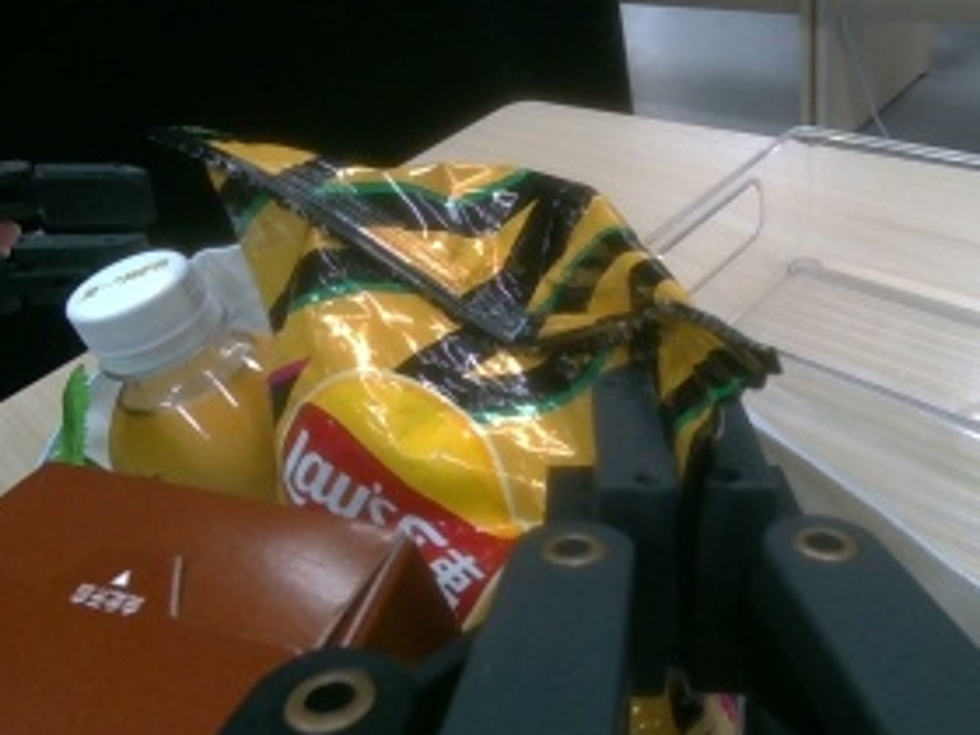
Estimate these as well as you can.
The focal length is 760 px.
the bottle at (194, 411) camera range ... 184 mm.
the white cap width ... 29 mm.
